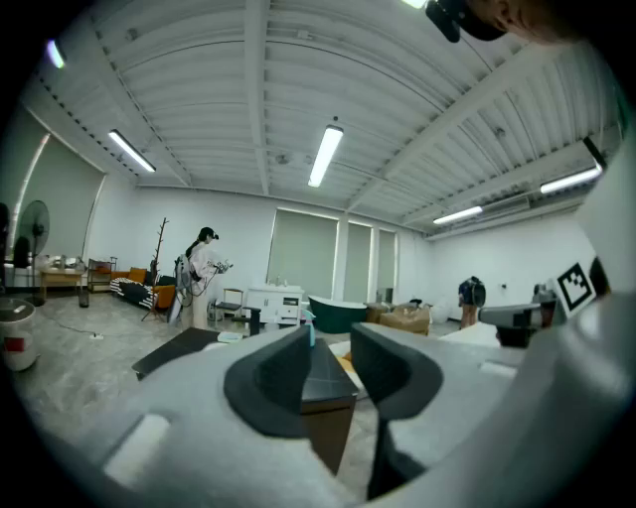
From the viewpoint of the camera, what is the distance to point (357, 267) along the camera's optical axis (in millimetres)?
3638

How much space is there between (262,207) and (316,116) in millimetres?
2240

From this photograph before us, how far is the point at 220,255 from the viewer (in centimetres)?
271.9

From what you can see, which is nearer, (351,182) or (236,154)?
(236,154)

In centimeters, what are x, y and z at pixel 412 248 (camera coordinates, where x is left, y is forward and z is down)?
(-268.0, 414.0, -8.3)

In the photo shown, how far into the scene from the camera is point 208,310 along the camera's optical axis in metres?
2.28

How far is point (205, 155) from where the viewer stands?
1.85 meters

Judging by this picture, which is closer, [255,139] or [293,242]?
[255,139]

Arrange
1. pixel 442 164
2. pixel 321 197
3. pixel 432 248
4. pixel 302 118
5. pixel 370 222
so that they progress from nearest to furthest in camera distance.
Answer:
pixel 302 118 < pixel 442 164 < pixel 321 197 < pixel 370 222 < pixel 432 248

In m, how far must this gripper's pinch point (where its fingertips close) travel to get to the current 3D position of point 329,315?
2.69

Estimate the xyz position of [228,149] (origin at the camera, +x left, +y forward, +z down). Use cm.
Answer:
(146.6, 180.5, -156.8)

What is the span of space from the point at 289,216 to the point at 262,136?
6.252 feet

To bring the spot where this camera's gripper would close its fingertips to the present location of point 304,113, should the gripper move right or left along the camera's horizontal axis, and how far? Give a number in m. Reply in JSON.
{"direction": "left", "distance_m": 0.224}

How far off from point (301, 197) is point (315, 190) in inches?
13.21

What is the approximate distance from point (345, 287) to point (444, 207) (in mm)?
2794

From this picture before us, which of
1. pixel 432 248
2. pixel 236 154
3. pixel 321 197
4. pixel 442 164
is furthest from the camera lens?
pixel 432 248

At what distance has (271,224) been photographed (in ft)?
10.28

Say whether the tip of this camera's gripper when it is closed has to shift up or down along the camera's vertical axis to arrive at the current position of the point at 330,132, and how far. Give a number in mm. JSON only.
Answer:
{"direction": "up", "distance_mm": 1256}

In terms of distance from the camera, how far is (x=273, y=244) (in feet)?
10.31

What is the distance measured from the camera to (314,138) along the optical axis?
5.547 ft

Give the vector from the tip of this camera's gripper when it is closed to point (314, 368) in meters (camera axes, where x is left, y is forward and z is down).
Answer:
(0.047, 0.417, 0.433)

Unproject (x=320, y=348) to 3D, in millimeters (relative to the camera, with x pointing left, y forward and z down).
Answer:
(18, 714, 519)

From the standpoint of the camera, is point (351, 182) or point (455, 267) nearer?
point (351, 182)

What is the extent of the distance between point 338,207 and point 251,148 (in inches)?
84.05

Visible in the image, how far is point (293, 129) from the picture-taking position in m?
1.55

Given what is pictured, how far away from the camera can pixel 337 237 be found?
3.58 meters

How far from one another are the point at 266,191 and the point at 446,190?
3.56 m
